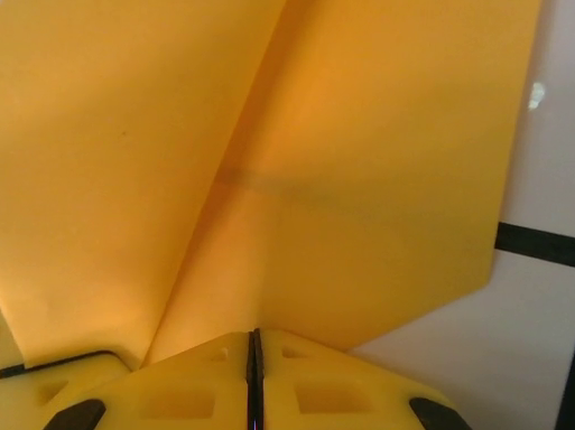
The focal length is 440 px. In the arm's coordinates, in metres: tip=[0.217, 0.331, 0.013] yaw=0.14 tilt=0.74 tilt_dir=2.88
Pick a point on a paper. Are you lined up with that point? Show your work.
Paper: at (258, 108)
Where the gripper would land if lowered vertically: (261, 350)
Offset right in the picture ≈ 0.003 m
Offset up in the picture ≈ 0.051 m
Picture right, in the arm's axes = (cos(yaw), sin(yaw)) = (cos(0.14), sin(0.14)) = (0.990, 0.140)
Picture up, in the arm's axes = (-sin(yaw), cos(yaw)) = (-0.140, 0.990)
Move = offset right × picture right + offset up × picture up = 0.003 × (0.990, 0.140) + 0.051 × (-0.140, 0.990) = (-0.004, 0.051) m
Target = tip + move = (0.217, 0.331) + (-0.004, 0.051) = (0.213, 0.382) m
Length of the move = √((-0.004)² + 0.051²) = 0.051 m
Lined up (within 0.02 m)? 0.051 ≥ 0.02, so no
